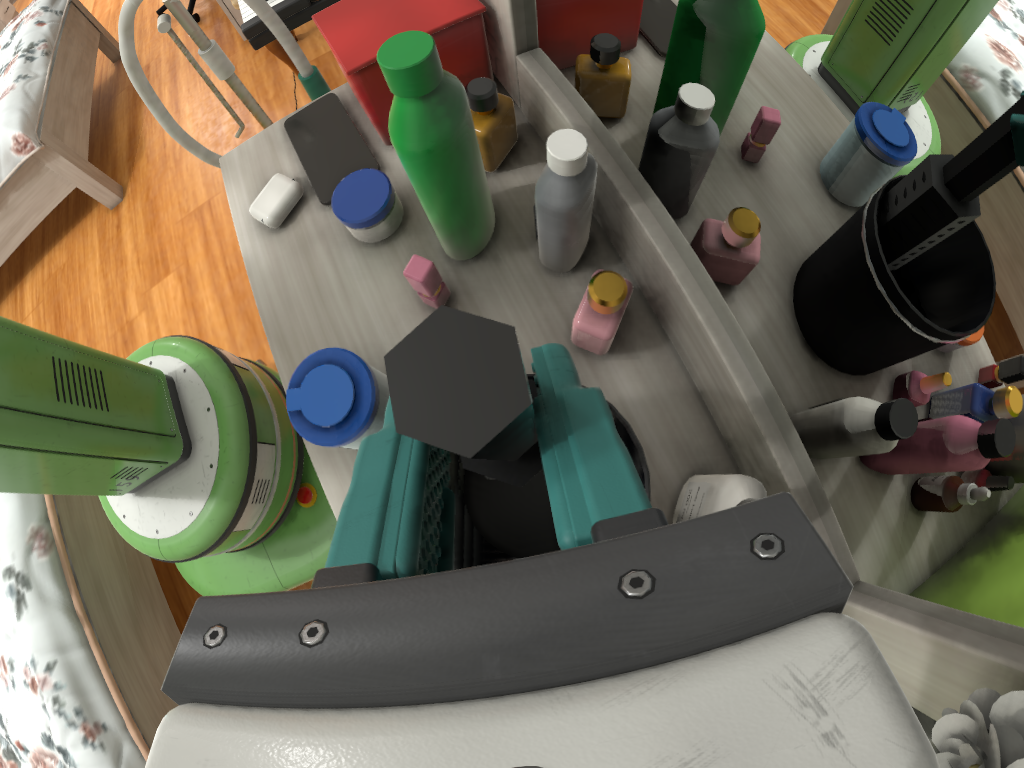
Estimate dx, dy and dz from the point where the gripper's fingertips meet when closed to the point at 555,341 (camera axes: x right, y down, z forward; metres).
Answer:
(0.045, -0.042, 0.286)

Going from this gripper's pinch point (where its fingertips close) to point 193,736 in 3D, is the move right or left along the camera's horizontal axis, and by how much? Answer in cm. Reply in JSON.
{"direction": "left", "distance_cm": 3.3}

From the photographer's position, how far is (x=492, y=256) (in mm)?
458

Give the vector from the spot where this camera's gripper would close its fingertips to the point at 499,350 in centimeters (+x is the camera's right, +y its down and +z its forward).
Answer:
(0.5, -1.1, -5.8)

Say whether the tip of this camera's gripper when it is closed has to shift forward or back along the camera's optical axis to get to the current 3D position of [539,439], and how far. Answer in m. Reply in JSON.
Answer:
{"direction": "back", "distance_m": 0.044}

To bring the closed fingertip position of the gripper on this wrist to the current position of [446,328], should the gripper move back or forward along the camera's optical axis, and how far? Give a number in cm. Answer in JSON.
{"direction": "back", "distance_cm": 5.7}

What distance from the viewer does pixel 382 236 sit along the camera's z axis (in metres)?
0.462

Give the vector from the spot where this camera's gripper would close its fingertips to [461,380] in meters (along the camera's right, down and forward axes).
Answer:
(-0.002, -0.005, -0.058)

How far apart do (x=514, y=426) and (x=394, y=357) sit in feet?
0.091

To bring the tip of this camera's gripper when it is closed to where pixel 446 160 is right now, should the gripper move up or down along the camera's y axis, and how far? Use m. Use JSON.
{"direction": "up", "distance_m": 0.150}

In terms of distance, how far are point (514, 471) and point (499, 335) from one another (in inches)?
5.28

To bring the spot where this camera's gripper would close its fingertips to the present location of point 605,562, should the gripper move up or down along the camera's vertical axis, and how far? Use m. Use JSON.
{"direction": "down", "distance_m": 0.018}

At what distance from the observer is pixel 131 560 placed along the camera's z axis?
0.906 metres

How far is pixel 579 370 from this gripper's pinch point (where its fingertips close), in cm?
28.8

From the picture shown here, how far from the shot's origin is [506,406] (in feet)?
0.307

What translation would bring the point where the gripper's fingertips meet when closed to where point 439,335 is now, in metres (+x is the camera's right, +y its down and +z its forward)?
(-0.007, -0.014, -0.057)

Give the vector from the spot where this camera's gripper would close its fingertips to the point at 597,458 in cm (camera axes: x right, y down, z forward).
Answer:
(2.3, 0.9, -5.8)

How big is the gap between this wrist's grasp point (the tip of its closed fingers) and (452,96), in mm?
224

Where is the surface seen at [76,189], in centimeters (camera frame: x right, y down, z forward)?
(-183.3, -81.9, 147.8)
